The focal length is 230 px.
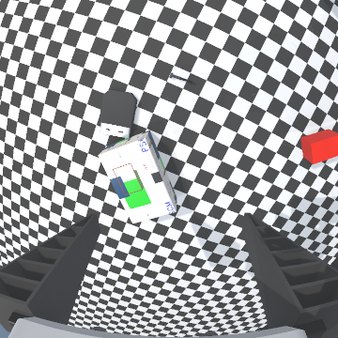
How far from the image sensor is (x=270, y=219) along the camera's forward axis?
27.3cm

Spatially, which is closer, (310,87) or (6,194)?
(310,87)

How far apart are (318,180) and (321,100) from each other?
102 mm

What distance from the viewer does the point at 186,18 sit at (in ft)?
0.627

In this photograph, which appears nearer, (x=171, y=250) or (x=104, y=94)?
(x=104, y=94)

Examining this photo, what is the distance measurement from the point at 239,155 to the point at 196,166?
49 millimetres

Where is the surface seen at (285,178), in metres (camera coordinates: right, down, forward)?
(0.138, 0.012, 0.250)

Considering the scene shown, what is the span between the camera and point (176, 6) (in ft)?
0.613

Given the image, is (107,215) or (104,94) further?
(107,215)

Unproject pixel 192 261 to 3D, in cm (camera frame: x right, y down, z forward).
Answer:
(3.2, 13.1, 30.8)

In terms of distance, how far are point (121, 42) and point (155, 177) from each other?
0.140 metres

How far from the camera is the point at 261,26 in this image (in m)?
0.187

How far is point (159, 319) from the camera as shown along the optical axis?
1.240 feet

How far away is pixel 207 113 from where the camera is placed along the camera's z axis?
0.227m

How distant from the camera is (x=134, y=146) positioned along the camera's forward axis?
8.38 inches

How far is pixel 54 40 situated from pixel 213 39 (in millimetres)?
169

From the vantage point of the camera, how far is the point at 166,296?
344mm
